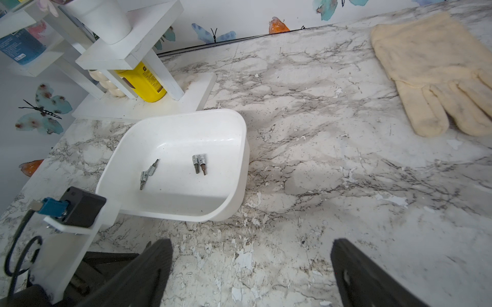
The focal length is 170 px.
| left-right and up-down from the gripper's centerline to the yellow bottle @ [139, 78] | left: 234 millimetres, up: 55 millimetres |
| lateral gap from the fingertips to the glossy white storage box @ [180, 194] | left: 118 millimetres |
| the glossy white storage box @ [180, 194] forward distance from tips along the gripper's pointing direction | 174 millimetres |
